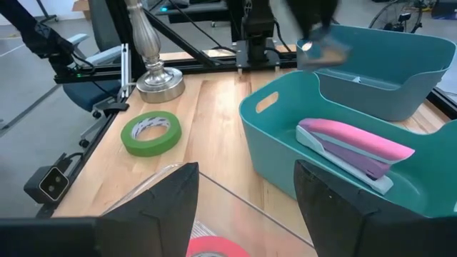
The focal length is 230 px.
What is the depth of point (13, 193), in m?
1.52
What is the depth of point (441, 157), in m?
0.31
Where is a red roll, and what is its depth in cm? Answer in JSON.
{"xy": [215, 245], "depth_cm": 28.1}
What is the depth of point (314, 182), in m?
0.09
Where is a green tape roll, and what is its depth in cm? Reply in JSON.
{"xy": [153, 147], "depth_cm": 44.0}
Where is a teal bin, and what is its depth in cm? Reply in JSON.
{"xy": [423, 175], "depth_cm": 33.4}
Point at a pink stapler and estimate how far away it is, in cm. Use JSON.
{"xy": [364, 153], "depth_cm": 33.2}
